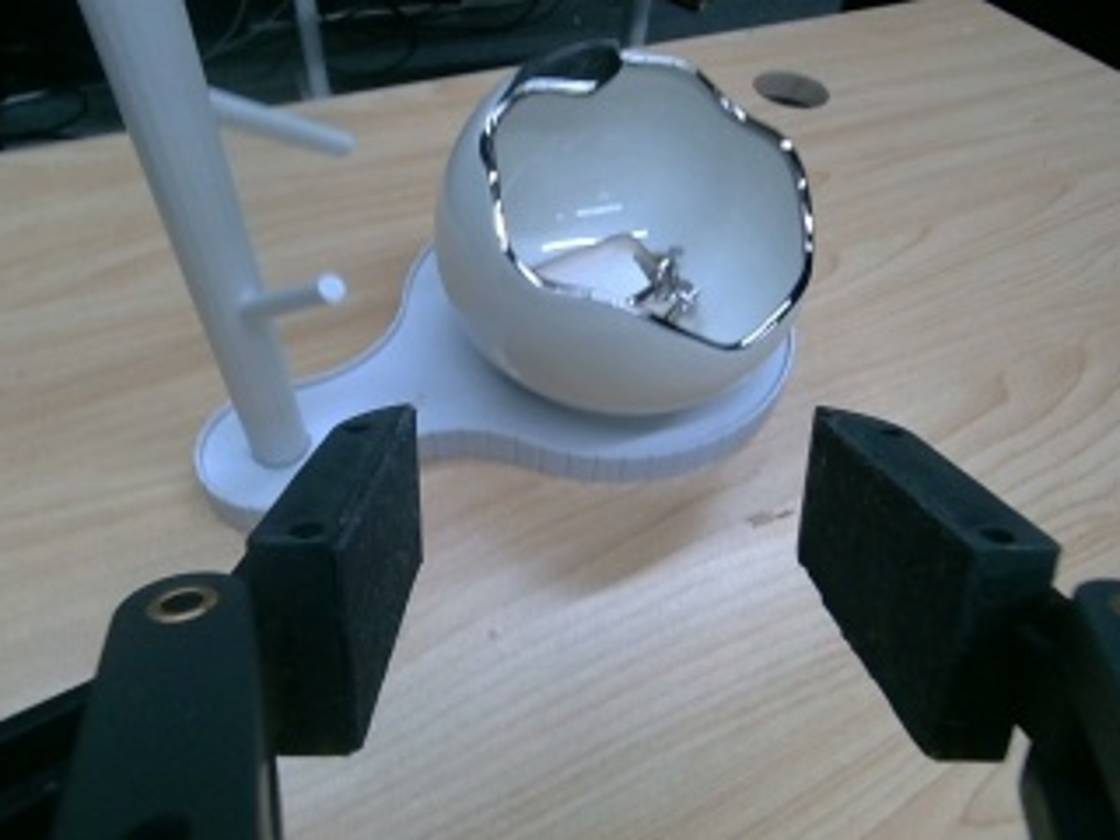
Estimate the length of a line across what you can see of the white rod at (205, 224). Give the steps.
Actual size ≈ 1.8 cm
Endpoints: (171, 237), (240, 212)
Size in pixels = √((240 - 171)² + (237 - 212)²) = 73 px
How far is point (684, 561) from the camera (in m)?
0.268
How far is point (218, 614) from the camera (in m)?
0.064
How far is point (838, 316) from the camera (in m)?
0.355
